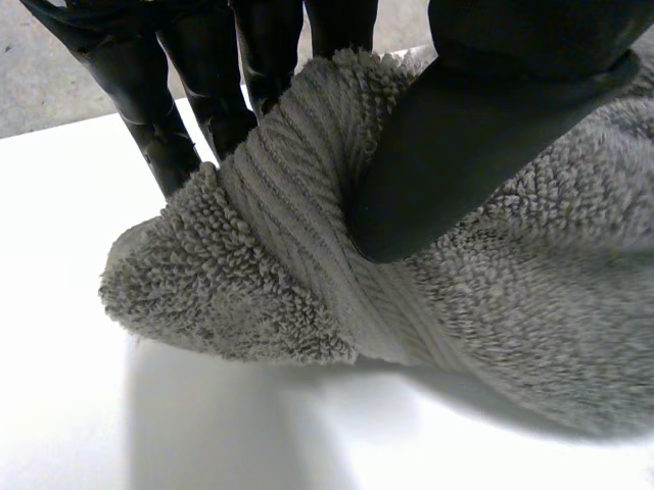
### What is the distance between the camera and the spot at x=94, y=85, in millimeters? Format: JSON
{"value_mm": 551}

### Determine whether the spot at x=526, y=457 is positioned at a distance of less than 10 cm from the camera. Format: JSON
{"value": false}

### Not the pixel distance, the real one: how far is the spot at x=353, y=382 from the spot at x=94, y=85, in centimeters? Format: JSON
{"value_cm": 54.3}

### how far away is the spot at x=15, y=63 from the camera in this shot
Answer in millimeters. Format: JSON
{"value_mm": 503}

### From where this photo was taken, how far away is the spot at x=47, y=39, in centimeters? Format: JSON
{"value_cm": 50.8}

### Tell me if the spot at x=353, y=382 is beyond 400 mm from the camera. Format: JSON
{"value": false}

